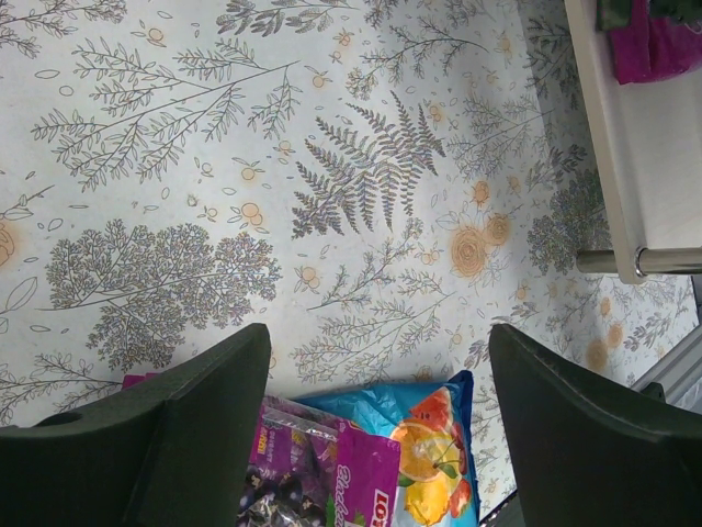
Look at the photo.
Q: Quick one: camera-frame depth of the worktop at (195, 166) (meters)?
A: about 0.305 meters
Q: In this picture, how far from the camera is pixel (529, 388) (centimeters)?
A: about 10.6 centimeters
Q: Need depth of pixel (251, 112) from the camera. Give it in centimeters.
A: about 32.2 centimeters
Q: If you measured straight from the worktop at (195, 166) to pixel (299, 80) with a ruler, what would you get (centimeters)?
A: about 9.8 centimeters
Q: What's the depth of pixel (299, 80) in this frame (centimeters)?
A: about 33.9 centimeters
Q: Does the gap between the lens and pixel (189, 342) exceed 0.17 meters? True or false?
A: true
